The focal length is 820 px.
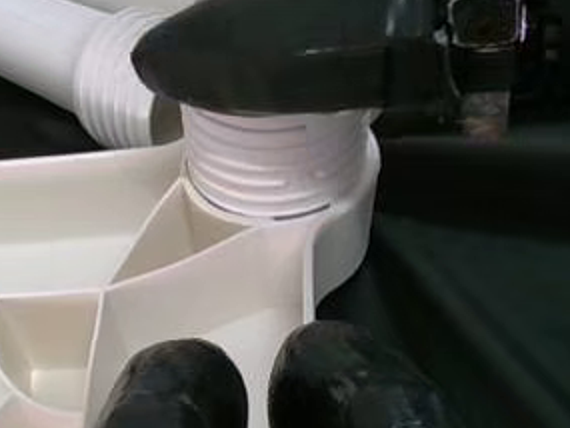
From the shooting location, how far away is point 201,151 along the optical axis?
20.5 cm

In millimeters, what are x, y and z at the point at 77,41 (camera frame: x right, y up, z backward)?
(-67, 55, -263)

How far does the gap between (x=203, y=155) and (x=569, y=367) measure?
11.0cm

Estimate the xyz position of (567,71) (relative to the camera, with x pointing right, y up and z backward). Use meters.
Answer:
(0.051, 0.026, -0.160)

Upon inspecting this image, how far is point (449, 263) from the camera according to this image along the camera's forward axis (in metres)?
0.246

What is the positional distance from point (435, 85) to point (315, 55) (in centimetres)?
2.3

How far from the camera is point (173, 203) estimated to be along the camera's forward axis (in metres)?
0.230

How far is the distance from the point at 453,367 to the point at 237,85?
10.3 centimetres

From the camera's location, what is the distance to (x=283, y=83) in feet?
0.526

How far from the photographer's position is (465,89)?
0.158 metres

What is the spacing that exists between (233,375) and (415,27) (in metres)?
0.084

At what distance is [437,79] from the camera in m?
0.157

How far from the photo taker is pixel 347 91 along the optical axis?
16.2 cm

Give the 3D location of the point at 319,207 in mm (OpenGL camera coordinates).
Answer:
(8, 1, -210)

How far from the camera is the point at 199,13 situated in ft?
0.572

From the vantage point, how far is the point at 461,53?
0.504 feet
